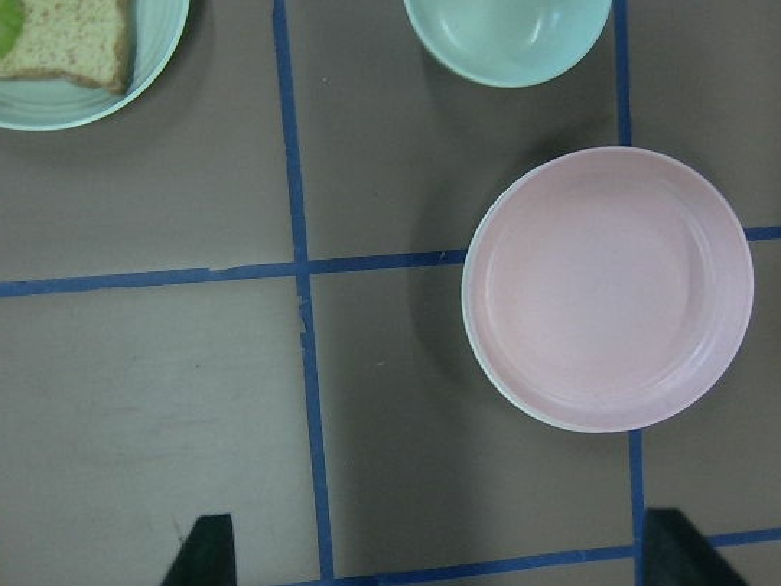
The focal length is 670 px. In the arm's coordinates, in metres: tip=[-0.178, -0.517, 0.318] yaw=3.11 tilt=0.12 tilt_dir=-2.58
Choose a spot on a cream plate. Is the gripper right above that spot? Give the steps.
Cream plate: at (20, 104)
Where the gripper would land: (358, 346)
Gap right in the image ≈ -0.221 m
Gap up in the image ≈ 0.171 m
Image right, in the arm's axes = (cos(yaw), sin(yaw)) = (cos(3.11), sin(3.11)) = (-1.000, 0.032)
Image up, in the arm's axes = (-sin(yaw), cos(yaw)) = (-0.032, -1.000)
Move = gap right × image right + gap up × image up = -0.221 × (-1.000, 0.032) + 0.171 × (-0.032, -1.000) = (0.216, -0.178) m
Target = tip + move = (-0.178, -0.517) + (0.216, -0.178) = (0.038, -0.695) m
Length of the move = √(0.216² + (-0.178)²) = 0.280 m
Lined up (within 0.02 m)? 0.280 ≥ 0.02, so no
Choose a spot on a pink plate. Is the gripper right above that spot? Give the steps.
Pink plate: at (607, 283)
Where the gripper would land: (358, 346)
Gap right in the image ≈ 0.184 m
Gap up in the image ≈ 0.041 m
Image right, in the arm's axes = (cos(yaw), sin(yaw)) = (cos(3.11), sin(3.11)) = (-1.000, 0.032)
Image up, in the arm's axes = (-sin(yaw), cos(yaw)) = (-0.032, -1.000)
Move = gap right × image right + gap up × image up = 0.184 × (-1.000, 0.032) + 0.041 × (-0.032, -1.000) = (-0.185, -0.035) m
Target = tip + move = (-0.178, -0.517) + (-0.185, -0.035) = (-0.363, -0.552) m
Length of the move = √((-0.185)² + (-0.035)²) = 0.188 m
Lined up (within 0.02 m)? 0.188 ≥ 0.02, so no
